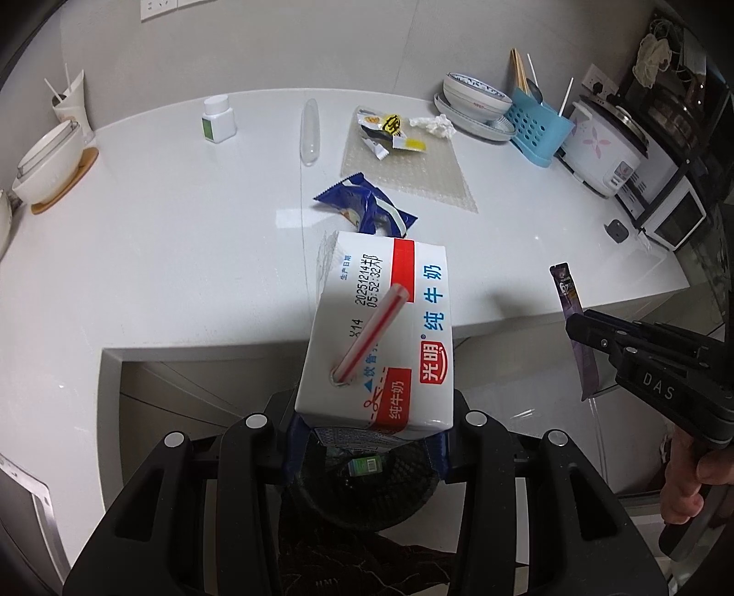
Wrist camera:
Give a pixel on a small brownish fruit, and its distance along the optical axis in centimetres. not in view
Along the viewing direction, how far away is the purple sachet @ (568, 294)? (Unit: centimetres) Number only. 16.5
Find the red-striped straw. Give the pixel, then the depth in centimetres. (371, 334), 7.0cm
